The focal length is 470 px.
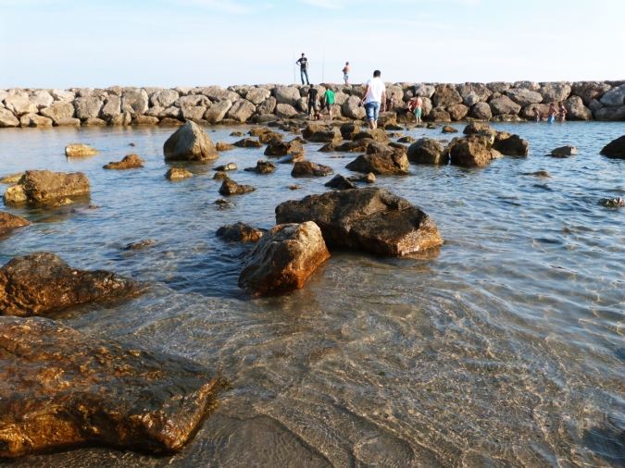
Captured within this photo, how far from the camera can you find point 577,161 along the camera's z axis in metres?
13.6

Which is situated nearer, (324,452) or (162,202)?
(324,452)

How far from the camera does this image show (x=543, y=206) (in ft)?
26.9

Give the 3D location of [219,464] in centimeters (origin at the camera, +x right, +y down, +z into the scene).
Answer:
(-50, 126, 256)

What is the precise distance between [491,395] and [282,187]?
7.80 metres

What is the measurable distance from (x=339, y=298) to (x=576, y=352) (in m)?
2.04

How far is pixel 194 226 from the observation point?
24.2 feet

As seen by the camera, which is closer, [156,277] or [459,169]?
[156,277]

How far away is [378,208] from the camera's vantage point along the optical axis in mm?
6340

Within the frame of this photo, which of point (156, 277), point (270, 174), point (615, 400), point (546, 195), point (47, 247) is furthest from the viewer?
point (270, 174)

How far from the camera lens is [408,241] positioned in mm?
5875

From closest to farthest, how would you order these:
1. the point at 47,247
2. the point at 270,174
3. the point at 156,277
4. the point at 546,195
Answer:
1. the point at 156,277
2. the point at 47,247
3. the point at 546,195
4. the point at 270,174

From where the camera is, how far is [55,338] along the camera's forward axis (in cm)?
322

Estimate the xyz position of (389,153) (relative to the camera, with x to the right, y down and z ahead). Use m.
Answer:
(1.96, -2.07, 12.02)

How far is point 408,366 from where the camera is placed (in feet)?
11.2

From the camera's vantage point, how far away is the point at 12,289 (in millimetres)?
4559

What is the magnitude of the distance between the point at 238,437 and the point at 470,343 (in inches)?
77.9

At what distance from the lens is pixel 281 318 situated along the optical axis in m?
4.21

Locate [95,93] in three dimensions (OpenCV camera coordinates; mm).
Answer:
(-14875, -9631, 32344)

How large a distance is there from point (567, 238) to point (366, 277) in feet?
10.4

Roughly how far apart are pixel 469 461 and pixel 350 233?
12.0 ft

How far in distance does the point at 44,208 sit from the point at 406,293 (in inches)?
289

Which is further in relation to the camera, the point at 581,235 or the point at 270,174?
the point at 270,174
